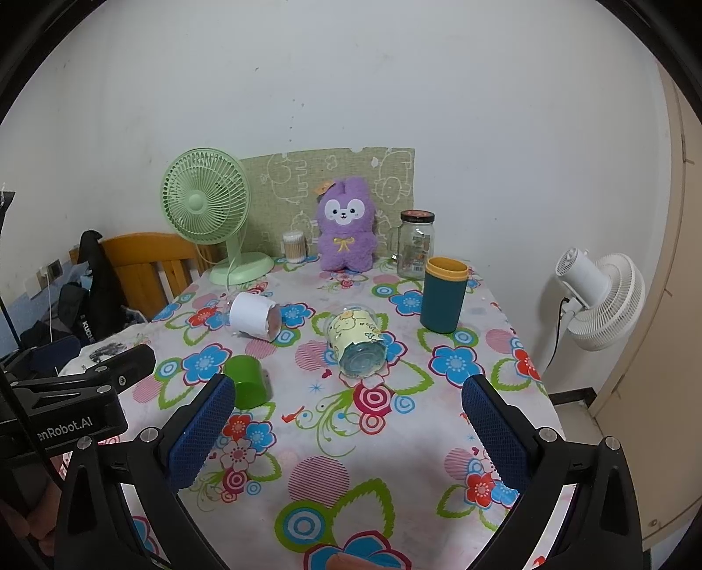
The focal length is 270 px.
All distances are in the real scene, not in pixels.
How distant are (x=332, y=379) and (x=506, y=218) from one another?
618 mm

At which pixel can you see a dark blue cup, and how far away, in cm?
(443, 295), 37.7 cm

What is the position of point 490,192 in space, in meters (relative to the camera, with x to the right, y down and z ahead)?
(0.366, -0.277, 0.592)

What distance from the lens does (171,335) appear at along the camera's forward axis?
1.403 ft

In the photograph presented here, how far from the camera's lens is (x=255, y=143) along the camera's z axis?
590mm

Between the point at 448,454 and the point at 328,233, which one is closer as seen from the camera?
the point at 448,454

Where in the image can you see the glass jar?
[416, 244]

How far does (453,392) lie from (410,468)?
11.8 cm

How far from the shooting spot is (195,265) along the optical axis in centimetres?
77.7

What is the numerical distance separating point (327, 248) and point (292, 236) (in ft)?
0.391

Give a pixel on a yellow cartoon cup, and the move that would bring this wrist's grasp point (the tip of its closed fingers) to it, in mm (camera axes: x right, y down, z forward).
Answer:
(356, 342), offset (7, 13, 176)

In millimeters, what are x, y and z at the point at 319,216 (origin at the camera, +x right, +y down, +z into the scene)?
(-72, -197, 617)

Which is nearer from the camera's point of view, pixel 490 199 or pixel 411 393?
pixel 411 393

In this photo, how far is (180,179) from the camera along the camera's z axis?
17.39 inches

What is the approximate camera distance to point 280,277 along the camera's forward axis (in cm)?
62.0

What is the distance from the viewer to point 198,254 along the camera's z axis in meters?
0.715

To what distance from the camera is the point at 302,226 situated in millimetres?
694

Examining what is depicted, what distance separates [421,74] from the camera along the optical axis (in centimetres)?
46.6

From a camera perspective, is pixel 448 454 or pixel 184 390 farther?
pixel 184 390

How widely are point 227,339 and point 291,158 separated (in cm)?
46.7
